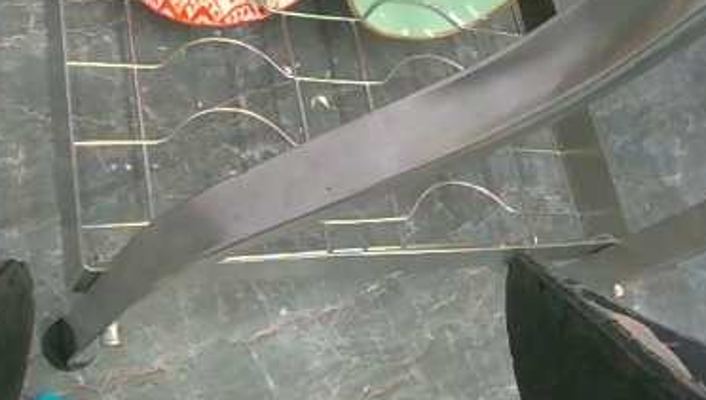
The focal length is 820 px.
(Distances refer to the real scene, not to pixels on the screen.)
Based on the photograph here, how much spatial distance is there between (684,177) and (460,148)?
45.5 cm

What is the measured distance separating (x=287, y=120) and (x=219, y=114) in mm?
40

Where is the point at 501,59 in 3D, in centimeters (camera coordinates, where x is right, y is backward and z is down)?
(3.3, -18.8, -3.2)

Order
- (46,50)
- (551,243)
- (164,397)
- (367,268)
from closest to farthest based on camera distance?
(164,397), (46,50), (367,268), (551,243)

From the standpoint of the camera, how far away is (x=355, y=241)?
0.44 m

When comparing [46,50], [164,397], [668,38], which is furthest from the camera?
[46,50]

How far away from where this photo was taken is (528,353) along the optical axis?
13.7 centimetres

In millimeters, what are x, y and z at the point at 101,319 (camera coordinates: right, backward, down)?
(-94, -300, 45)

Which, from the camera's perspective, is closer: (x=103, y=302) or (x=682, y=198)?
(x=103, y=302)

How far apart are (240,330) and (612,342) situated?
300 mm

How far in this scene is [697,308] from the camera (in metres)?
0.55

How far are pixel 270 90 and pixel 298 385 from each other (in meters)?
0.16

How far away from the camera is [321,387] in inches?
15.74

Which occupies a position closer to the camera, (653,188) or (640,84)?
(653,188)

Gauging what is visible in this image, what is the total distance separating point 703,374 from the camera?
94 mm

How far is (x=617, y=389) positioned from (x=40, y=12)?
1.209 feet

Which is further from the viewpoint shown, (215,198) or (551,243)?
(551,243)

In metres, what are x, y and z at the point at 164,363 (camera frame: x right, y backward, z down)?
(-0.086, -0.365, 0.073)

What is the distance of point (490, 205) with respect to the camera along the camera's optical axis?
0.50 m

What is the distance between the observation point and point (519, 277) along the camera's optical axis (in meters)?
0.14

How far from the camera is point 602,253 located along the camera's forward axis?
431 millimetres

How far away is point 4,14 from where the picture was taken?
1.270ft

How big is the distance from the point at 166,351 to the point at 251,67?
0.17 metres
